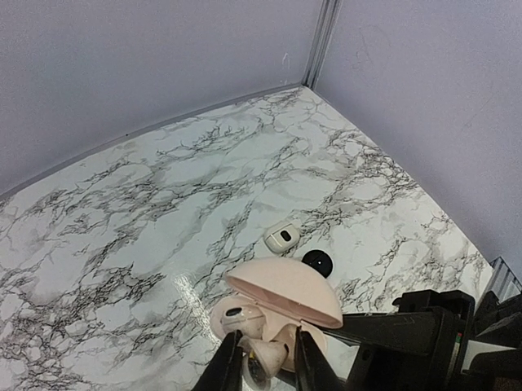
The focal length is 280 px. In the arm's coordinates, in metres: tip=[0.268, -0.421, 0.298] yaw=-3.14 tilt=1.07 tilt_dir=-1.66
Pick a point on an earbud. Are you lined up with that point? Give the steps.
Earbud: pixel (247, 319)
Going straight down, the gripper lands at: (267, 344)
Gap right in the picture ~ -0.008 m
Gap up in the picture ~ 0.008 m
Picture right, in the arm's axes = (cos(yaw), sin(yaw)) = (cos(-3.14), sin(-3.14)) = (-1.000, -0.002)
Picture up, in the arm's axes = (-sin(yaw), cos(yaw)) = (0.002, -1.000)
Move = gap right * picture right + gap up * picture up = -0.008 * (-1.000, -0.002) + 0.008 * (0.002, -1.000) = (0.008, -0.008) m
Goal = tip + move = (0.268, -0.421) + (0.008, -0.008) = (0.276, -0.429) m
Distance to move = sqrt(0.008**2 + (-0.008)**2) = 0.011 m
Lined up (within 0.02 m)? 0.011 < 0.02, so yes
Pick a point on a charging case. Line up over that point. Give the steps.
Charging case: pixel (292, 295)
Going straight down, the gripper lands at: (267, 344)
Gap right in the picture ~ 0.007 m
Gap up in the picture ~ 0.016 m
Picture right, in the arm's axes = (cos(yaw), sin(yaw)) = (cos(-3.14), sin(-3.14)) = (-1.000, -0.002)
Picture up, in the arm's axes = (-sin(yaw), cos(yaw)) = (0.002, -1.000)
Move = gap right * picture right + gap up * picture up = 0.007 * (-1.000, -0.002) + 0.016 * (0.002, -1.000) = (-0.007, -0.016) m
Goal = tip + move = (0.268, -0.421) + (-0.007, -0.016) = (0.261, -0.437) m
Distance to move = sqrt((-0.007)**2 + (-0.016)**2) = 0.017 m
Lined up before the move (within 0.02 m)? 0.017 < 0.02, so yes
